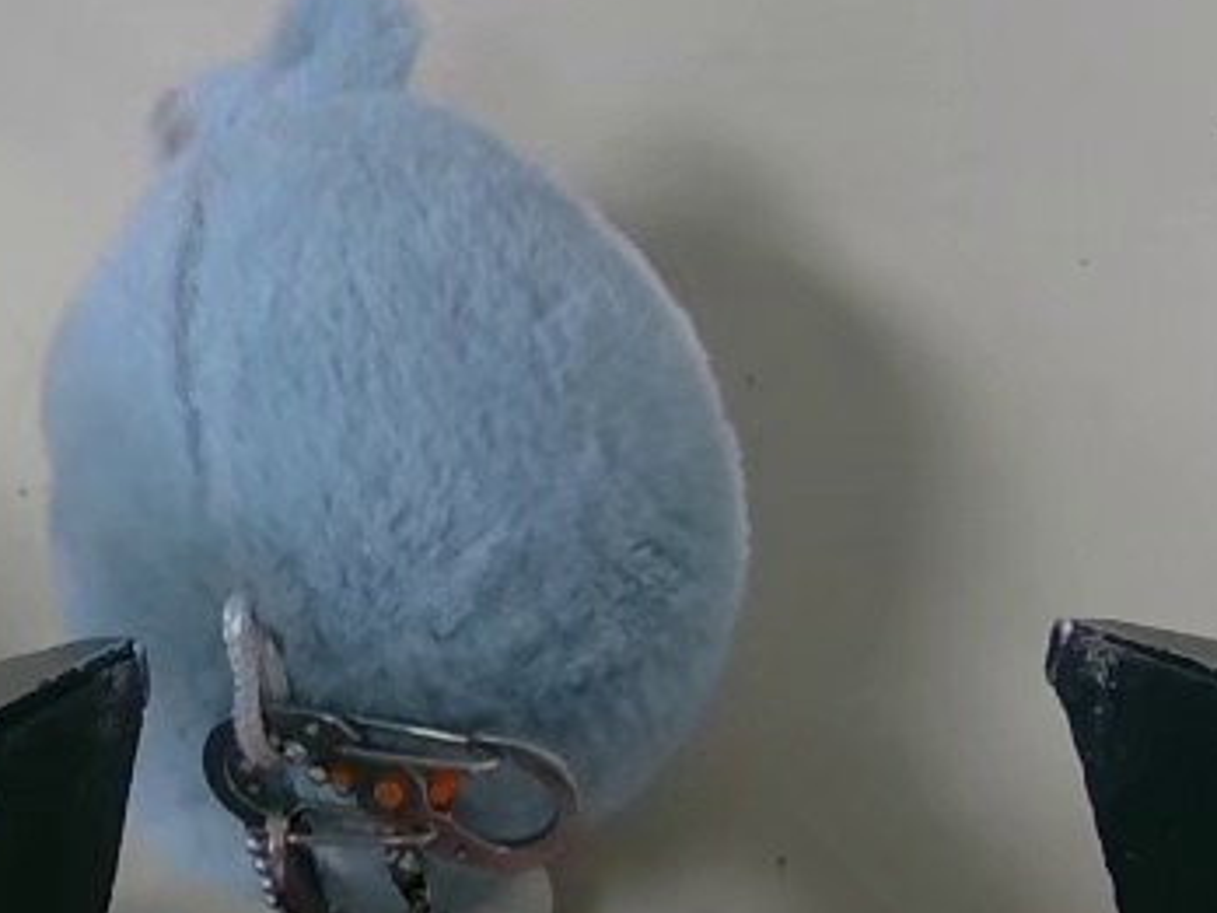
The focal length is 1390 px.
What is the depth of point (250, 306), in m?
0.117
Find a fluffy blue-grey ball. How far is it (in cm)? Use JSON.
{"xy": [386, 515], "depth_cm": 11.1}
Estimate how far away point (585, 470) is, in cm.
11.4
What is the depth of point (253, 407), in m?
0.115
